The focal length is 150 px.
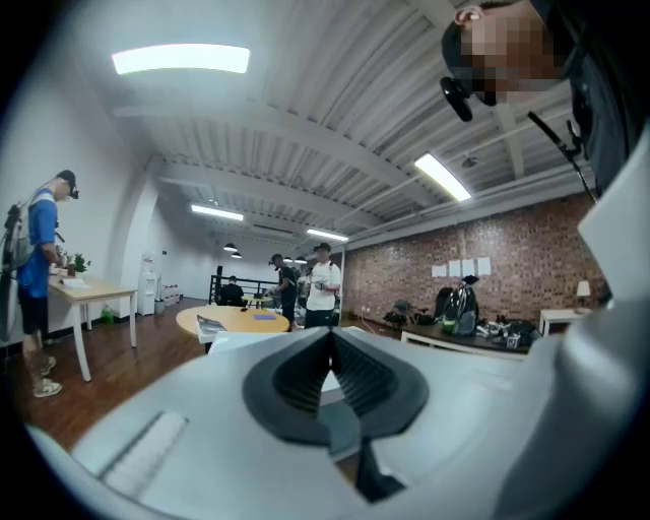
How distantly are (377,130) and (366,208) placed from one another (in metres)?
2.026

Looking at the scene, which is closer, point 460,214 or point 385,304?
point 460,214

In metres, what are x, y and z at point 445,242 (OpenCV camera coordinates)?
(2.322, -0.221, 2.456)

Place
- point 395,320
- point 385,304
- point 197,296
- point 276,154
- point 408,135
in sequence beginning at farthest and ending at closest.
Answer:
point 197,296, point 385,304, point 395,320, point 276,154, point 408,135

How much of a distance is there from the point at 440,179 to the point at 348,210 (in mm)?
2122

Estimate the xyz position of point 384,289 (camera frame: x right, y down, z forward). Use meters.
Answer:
(1.517, 0.903, 3.599)

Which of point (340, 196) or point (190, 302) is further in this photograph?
point (190, 302)

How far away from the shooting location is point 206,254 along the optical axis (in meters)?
4.175

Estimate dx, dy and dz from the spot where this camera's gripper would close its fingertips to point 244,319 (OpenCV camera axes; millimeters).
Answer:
(-685, 509, 1051)

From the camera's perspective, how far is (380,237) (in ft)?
13.099

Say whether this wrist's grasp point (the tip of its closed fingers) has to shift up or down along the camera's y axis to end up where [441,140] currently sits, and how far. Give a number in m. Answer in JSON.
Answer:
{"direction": "up", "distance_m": 1.463}

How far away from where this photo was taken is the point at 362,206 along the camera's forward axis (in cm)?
261.9

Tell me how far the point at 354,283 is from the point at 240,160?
4221 millimetres

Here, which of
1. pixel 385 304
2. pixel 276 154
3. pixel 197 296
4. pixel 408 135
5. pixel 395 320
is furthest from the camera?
pixel 197 296

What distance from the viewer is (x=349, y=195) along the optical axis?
293.2 cm

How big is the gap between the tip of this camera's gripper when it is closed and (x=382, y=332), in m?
3.511

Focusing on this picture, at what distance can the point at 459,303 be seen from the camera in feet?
3.007

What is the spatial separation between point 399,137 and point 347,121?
2.181ft

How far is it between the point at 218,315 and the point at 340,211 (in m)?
2.851

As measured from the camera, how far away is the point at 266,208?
374.5cm

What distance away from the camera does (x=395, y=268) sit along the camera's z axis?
3429 millimetres

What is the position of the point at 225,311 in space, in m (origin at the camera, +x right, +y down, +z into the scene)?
(-0.951, 0.563, 1.291)

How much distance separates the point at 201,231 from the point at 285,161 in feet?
12.898

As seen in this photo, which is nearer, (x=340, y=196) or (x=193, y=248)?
(x=340, y=196)

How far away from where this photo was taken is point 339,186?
2673 mm

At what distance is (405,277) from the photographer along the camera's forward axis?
313.3 centimetres

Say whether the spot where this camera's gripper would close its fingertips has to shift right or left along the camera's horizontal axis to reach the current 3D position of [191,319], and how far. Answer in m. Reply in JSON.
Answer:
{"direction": "left", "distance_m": 0.980}
